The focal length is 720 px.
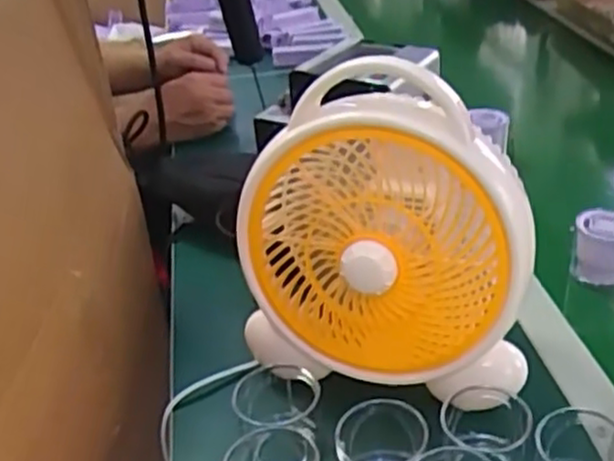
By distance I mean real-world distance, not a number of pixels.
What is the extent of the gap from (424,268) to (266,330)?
149 millimetres

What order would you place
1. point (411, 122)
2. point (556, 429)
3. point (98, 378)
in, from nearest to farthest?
point (411, 122) < point (556, 429) < point (98, 378)

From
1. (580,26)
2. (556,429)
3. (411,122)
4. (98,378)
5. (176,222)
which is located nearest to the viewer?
(411,122)

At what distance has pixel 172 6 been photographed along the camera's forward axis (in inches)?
62.85

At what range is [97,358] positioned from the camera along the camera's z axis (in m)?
0.561

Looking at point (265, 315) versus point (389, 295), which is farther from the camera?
point (265, 315)

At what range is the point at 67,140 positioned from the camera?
0.592 meters

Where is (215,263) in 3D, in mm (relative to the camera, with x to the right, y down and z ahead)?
(-93, 35, 765)

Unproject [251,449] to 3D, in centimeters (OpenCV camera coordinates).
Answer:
(-3.9, 15.5, 51.4)

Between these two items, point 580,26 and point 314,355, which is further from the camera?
point 580,26

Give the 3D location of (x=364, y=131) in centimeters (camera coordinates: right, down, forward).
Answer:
(3.7, -6.3, 46.6)

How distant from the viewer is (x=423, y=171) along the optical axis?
0.557 meters

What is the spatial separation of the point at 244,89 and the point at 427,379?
2.557 ft

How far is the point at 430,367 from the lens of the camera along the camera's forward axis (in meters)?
0.527

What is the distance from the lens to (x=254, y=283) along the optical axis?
0.551 metres

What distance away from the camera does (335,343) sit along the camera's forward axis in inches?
21.90

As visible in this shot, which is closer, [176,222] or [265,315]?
[265,315]

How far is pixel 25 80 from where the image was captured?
1.821 feet

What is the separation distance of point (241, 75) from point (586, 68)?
0.683 m

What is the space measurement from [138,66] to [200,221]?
489mm

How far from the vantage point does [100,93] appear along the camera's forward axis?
0.682 m

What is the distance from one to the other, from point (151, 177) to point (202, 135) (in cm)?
22.0

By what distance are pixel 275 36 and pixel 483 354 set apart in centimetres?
98.6
